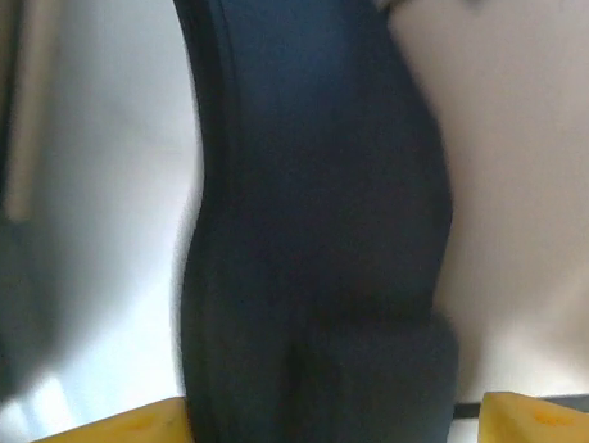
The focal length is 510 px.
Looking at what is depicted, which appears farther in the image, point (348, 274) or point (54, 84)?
point (54, 84)

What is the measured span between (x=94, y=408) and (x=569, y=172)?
252mm

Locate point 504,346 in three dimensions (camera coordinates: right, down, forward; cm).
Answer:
(4.7, 2.8, 10.8)

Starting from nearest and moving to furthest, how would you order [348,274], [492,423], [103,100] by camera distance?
[492,423] < [348,274] < [103,100]

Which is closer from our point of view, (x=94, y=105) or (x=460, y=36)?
(x=460, y=36)

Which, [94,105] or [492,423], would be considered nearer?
[492,423]

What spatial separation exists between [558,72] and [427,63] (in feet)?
0.099

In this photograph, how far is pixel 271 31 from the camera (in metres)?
0.110

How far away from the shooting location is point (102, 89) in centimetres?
23.2

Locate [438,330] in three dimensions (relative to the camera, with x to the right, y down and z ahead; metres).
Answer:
(0.033, 0.025, 0.112)

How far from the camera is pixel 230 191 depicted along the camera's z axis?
0.318 ft

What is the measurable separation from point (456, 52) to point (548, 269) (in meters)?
0.052

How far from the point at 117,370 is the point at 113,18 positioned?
15.7cm

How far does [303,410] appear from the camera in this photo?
0.300ft

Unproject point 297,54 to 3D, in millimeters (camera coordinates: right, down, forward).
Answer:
(1, -37, 112)

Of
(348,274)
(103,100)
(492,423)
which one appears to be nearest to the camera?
(492,423)

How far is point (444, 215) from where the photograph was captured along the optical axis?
4.54 inches

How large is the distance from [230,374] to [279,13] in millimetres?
76

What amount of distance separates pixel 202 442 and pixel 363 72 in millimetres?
84

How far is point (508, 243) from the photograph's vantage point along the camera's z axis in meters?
0.106

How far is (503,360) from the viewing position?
0.357ft

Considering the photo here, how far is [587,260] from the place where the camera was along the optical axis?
0.313 feet

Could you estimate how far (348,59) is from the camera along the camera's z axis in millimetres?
116
